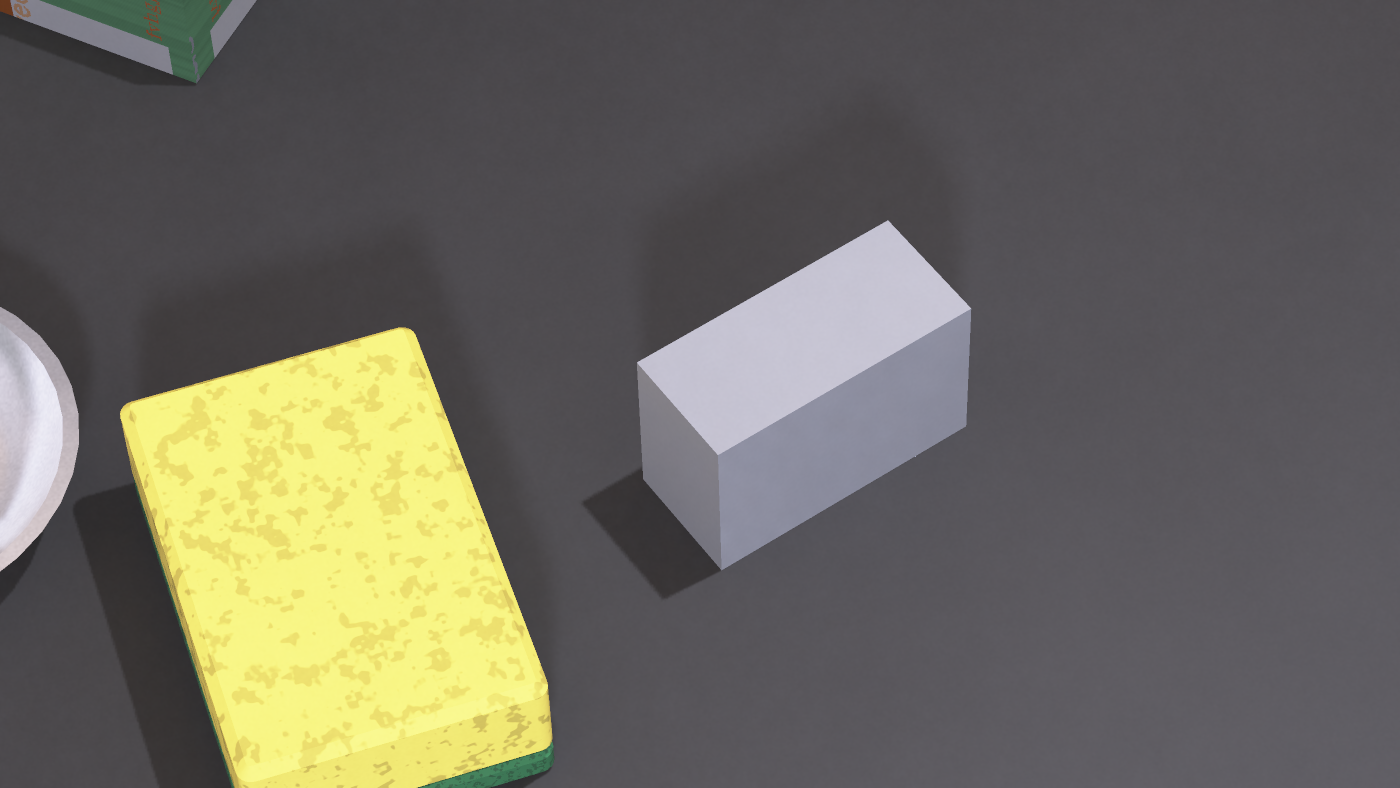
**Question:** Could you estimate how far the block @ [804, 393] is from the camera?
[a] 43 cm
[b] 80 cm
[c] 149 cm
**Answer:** [b] 80 cm

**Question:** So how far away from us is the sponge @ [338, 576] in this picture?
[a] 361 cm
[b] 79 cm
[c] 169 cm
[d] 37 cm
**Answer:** [b] 79 cm

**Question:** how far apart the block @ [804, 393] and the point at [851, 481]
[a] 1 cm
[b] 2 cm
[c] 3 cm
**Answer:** [c] 3 cm

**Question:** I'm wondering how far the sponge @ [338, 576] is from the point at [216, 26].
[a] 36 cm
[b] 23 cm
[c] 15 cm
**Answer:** [c] 15 cm

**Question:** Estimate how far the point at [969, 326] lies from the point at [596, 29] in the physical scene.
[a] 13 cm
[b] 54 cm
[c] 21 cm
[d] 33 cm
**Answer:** [a] 13 cm

